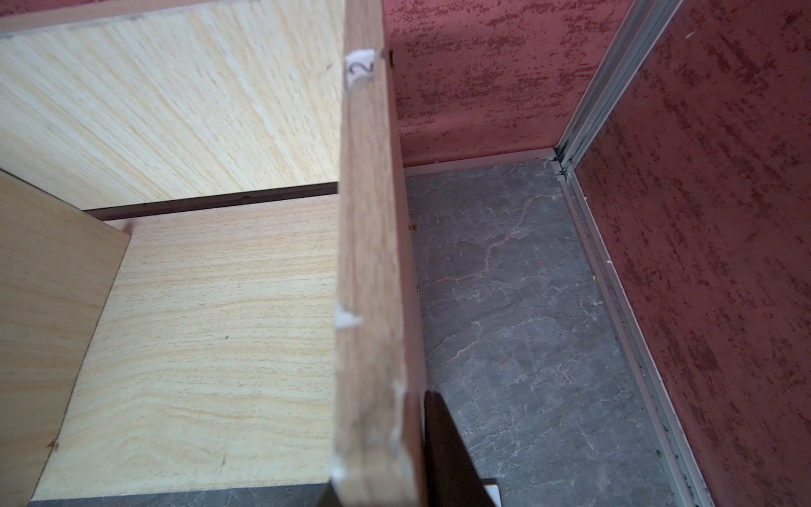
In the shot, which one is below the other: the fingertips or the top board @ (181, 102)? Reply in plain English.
The fingertips appear below the top board @ (181, 102) in the shot.
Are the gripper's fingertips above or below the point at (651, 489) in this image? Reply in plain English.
In the image, the gripper's fingertips are above the point at (651, 489).
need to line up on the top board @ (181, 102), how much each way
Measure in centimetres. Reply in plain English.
In the plane perpendicular to the gripper's axis, the tool must move to align with the top board by 9.2 cm left and 8.5 cm up.
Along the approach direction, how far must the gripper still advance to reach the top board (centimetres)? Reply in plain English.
The forward distance from the fingertips along the gripper's pointing direction to the top board is 6.7 cm.
